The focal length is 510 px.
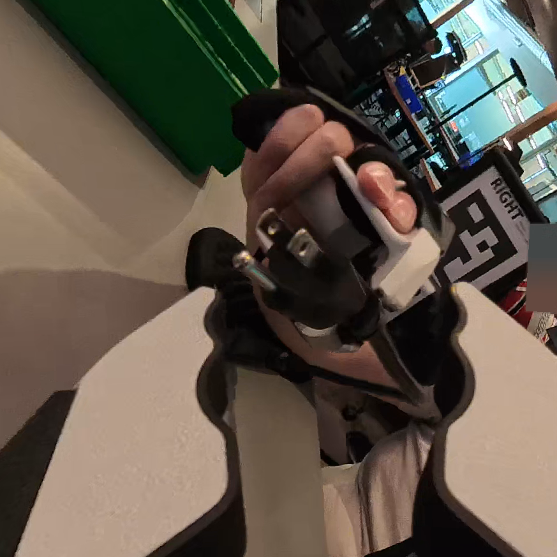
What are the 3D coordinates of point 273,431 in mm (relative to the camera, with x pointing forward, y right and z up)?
(459, -1, -141)

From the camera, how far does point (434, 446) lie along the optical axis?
77mm

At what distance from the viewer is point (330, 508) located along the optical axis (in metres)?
0.504

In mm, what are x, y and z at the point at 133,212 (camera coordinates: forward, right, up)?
(469, -120, 53)

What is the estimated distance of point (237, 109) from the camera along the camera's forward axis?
0.264 meters

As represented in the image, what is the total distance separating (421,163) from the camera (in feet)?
15.054

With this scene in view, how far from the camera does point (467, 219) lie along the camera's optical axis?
95.8cm

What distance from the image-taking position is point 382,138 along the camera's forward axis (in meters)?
0.261

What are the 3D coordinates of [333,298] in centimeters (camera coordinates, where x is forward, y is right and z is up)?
(16.5, 1.9, -0.7)

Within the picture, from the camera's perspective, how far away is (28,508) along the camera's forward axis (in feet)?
0.235

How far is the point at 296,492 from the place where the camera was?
0.438 metres

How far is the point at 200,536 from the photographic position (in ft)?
0.217
